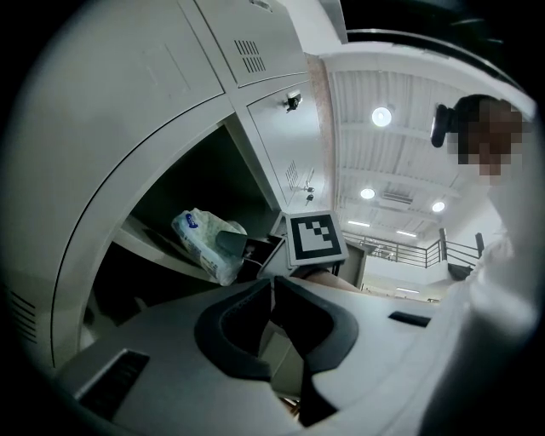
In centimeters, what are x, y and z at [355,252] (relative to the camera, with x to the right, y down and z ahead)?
(21.9, 9.8, 30.7)

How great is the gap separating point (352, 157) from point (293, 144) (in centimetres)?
444.2

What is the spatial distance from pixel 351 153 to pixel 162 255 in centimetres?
472.8

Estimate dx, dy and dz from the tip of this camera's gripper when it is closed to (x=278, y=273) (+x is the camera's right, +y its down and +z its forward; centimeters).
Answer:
(-0.3, 1.2, 2.8)

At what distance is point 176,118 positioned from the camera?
95 mm

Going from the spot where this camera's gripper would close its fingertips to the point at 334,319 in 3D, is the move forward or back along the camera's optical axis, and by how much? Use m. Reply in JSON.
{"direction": "back", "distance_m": 0.061}

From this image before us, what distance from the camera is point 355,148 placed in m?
3.33

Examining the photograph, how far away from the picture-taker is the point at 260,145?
0.714ft

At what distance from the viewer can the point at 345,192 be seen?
4.66 metres

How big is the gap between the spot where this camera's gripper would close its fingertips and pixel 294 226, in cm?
6.1

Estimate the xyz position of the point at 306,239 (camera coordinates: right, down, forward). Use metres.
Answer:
(0.036, 0.027, 0.142)

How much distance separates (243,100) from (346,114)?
4132 millimetres

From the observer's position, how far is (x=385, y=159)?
300.5 centimetres

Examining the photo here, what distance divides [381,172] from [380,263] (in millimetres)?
3103

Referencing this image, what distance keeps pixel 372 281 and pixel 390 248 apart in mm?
1566

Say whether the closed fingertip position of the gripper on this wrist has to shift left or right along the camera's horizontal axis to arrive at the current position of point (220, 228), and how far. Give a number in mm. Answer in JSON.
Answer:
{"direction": "left", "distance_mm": 109}

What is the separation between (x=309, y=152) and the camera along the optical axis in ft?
1.48

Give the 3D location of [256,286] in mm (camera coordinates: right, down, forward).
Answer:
(-13, 52, 88)

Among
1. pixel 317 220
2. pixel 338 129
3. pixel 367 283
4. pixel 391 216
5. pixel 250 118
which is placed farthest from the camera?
pixel 391 216

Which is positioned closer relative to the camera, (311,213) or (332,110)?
(311,213)

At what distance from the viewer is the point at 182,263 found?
0.18 meters

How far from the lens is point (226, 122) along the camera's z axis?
166mm

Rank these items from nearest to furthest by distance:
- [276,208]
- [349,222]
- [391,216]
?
[276,208]
[391,216]
[349,222]

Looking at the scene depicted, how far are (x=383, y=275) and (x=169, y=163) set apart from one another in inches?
213.86

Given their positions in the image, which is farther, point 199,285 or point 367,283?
point 367,283

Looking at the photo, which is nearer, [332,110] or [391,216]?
[332,110]

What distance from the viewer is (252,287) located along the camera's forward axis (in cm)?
8.5
